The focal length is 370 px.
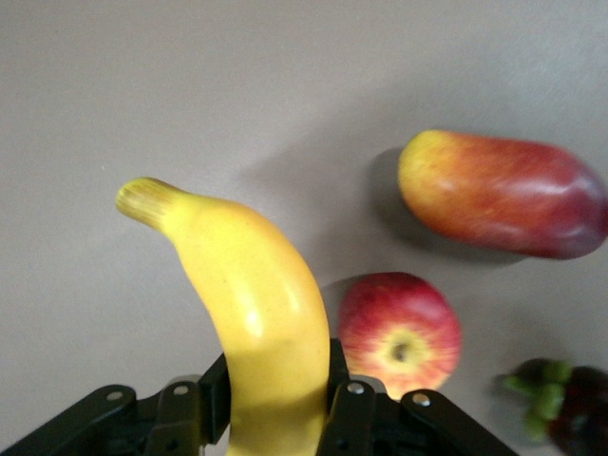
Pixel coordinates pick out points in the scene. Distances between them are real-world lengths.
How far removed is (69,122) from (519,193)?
0.29 m

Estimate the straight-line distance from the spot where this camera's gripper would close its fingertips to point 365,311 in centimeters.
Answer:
5.8

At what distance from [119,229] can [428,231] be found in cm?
21.8

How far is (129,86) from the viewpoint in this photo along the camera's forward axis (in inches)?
9.79

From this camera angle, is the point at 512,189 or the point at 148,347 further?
the point at 148,347

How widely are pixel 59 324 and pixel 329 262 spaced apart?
209mm

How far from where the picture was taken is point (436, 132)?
209mm

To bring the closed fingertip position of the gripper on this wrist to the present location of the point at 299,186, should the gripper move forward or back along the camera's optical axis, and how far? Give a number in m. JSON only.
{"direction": "forward", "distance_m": 0.086}

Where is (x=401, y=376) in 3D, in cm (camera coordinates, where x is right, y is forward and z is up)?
(5.0, 19.5, -7.7)

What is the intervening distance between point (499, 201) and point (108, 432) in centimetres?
19.2

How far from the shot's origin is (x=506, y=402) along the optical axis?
0.26 m

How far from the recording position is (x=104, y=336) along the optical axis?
0.900 ft

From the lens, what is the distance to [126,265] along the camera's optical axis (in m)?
0.27

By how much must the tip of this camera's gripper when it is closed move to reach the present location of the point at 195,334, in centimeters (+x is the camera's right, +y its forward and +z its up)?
(-7.2, 10.5, -1.3)

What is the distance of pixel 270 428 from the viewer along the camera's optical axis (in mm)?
123

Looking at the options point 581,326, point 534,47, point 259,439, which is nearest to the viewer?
point 259,439

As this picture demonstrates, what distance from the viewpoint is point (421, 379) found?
19.7 centimetres

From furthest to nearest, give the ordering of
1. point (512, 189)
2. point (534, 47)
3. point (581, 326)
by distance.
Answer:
point (581, 326), point (534, 47), point (512, 189)

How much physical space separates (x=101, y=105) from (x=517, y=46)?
10.92 inches

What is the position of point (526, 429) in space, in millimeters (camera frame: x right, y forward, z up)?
(147, 243, -132)

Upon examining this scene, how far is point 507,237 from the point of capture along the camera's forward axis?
19.9cm

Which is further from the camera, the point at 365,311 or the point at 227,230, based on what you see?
the point at 365,311

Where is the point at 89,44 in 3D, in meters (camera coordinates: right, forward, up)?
(-0.147, 0.247, 0.127)

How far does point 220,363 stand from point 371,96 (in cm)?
18.8

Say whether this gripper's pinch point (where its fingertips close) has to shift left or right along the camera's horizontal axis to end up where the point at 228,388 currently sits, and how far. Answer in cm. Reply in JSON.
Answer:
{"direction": "left", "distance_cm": 1.8}

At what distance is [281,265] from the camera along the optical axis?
0.13 m
